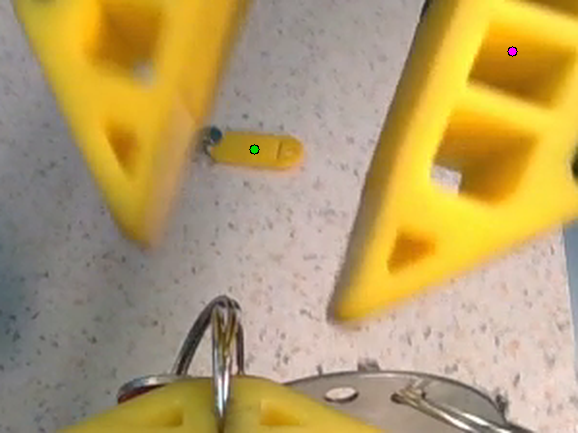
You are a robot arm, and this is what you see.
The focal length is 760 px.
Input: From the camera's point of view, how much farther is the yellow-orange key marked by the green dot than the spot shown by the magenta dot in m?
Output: Approx. 0.286 m
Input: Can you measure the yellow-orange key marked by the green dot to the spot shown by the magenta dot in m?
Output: Approx. 0.290 m
